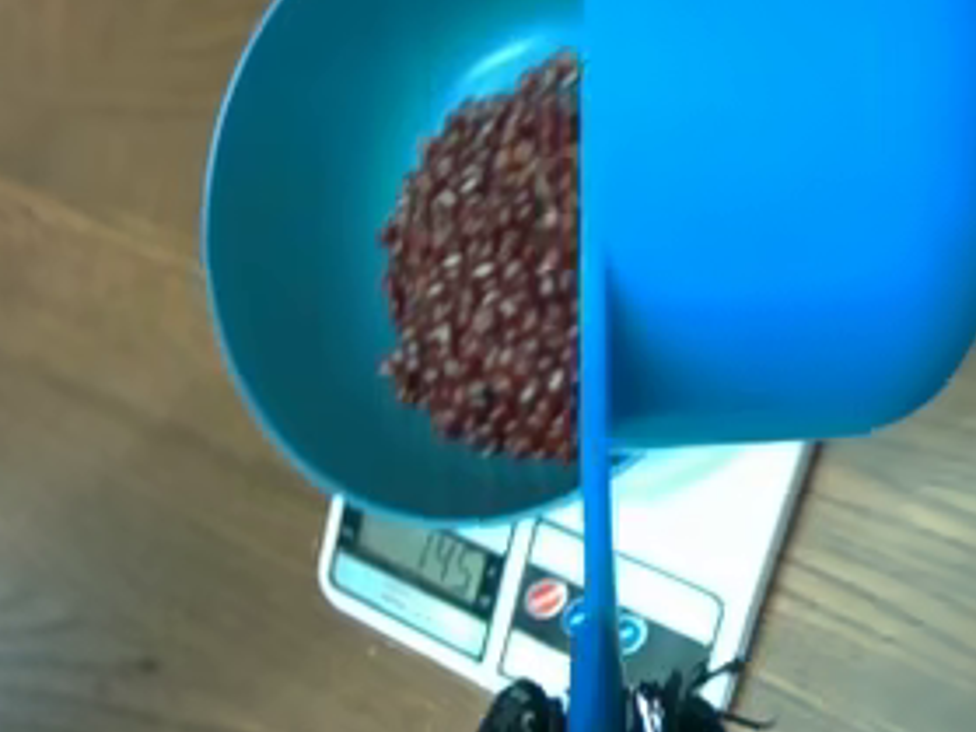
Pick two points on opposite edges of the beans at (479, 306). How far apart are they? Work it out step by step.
Real size ≈ 11.0 cm
Edge pixels: (479, 96), (479, 450)
Apparent size = 450 − 96 = 354 px
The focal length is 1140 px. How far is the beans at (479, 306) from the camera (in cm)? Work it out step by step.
Distance from the camera = focal length × real size ÷ apparent size = 1140 × 11.0 ÷ 354 = 35.4 cm
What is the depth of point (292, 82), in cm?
32.8
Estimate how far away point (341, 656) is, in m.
0.41
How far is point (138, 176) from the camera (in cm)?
47.4
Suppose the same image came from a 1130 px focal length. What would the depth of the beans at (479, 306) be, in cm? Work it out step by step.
Distance from the camera = focal length × real size ÷ apparent size = 1130 × 11.0 ÷ 354 = 35.1 cm
